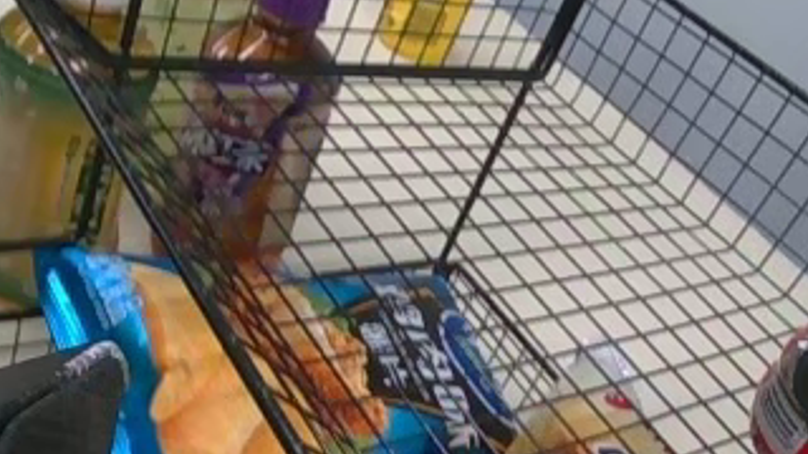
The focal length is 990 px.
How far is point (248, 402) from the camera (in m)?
0.281
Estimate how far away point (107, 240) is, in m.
0.377
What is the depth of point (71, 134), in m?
0.336
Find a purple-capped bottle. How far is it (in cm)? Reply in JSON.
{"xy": [251, 139], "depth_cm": 37.4}
